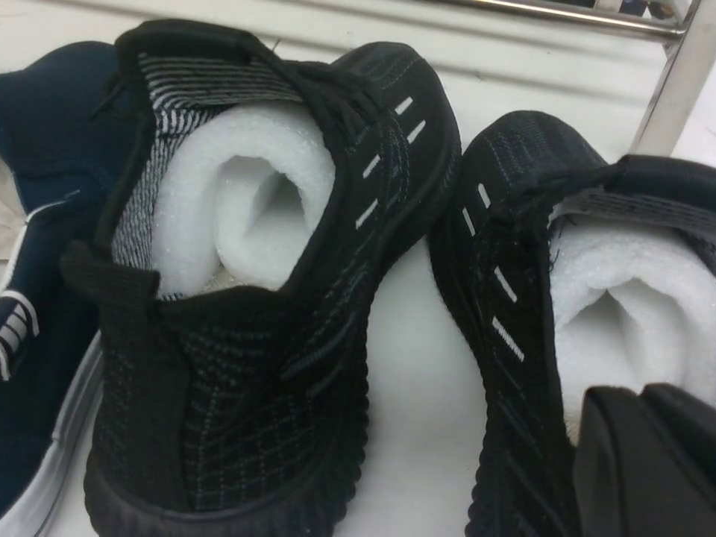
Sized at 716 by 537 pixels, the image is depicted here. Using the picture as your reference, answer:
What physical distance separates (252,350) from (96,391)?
0.376ft

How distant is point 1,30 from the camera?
449 millimetres

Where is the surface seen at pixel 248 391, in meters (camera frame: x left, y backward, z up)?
(0.028, -0.173, -0.032)

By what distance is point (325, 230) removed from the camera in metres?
0.191

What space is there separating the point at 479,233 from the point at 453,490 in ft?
0.305

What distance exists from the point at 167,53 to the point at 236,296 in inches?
3.49

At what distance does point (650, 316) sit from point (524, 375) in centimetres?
6.1

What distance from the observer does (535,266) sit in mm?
190

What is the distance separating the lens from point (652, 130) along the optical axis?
0.360m

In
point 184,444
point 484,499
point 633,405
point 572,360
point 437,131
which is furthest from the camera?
point 437,131

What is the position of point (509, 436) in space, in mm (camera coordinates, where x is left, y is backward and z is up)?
(-44, -199, -49)

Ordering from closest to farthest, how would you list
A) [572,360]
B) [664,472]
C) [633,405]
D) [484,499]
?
[664,472] → [633,405] → [484,499] → [572,360]

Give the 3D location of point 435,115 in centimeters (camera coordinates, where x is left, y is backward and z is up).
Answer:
(-3.5, -30.2, 6.8)

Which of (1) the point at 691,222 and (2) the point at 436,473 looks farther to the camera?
(2) the point at 436,473

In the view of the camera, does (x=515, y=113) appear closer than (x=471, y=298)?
No

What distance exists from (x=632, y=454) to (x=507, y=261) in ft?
0.390

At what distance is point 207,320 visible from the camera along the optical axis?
153 millimetres

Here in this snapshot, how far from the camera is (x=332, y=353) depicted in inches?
7.90

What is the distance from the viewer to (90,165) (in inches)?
10.45

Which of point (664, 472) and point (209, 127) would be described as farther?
point (209, 127)

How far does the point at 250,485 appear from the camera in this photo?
19.1cm

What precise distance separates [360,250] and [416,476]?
90 mm

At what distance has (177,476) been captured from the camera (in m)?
0.182
